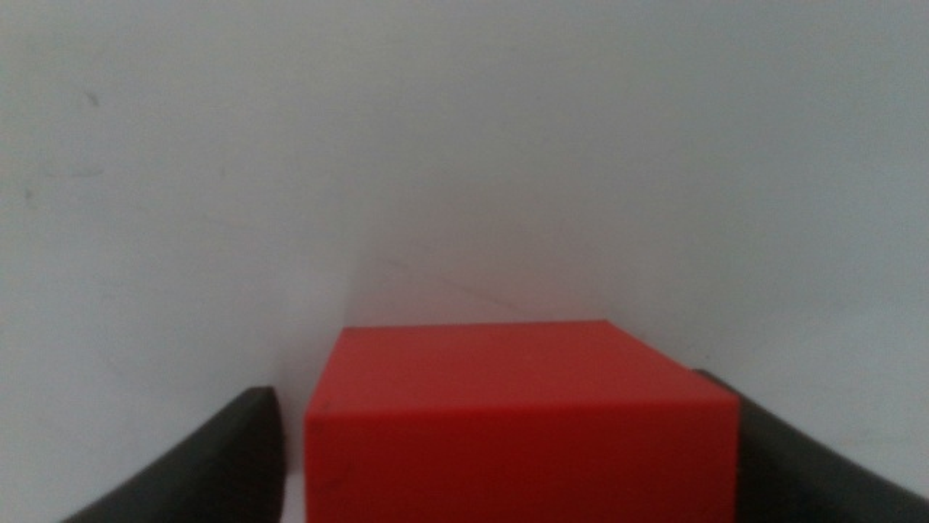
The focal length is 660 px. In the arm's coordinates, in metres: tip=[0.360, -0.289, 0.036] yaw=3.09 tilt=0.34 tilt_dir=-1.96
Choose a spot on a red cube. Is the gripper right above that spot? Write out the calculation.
Red cube: at (518, 422)
Spot straight below the gripper: (492, 422)
Gap right in the picture ~ -0.002 m
Gap up in the picture ~ 0.011 m
Picture right, in the arm's axes = (cos(yaw), sin(yaw)) = (cos(3.09), sin(3.09)) = (-0.999, 0.052)
Picture up, in the arm's axes = (-sin(yaw), cos(yaw)) = (-0.052, -0.999)
Move = gap right * picture right + gap up * picture up = -0.002 * (-0.999, 0.052) + 0.011 * (-0.052, -0.999) = (0.001, -0.011) m
New position = tip + move = (0.360, -0.289) + (0.001, -0.011) = (0.361, -0.300) m
Distance to move = sqrt(0.001**2 + (-0.011)**2) = 0.011 m
Lined up (within 0.02 m)? 0.011 < 0.02, so yes
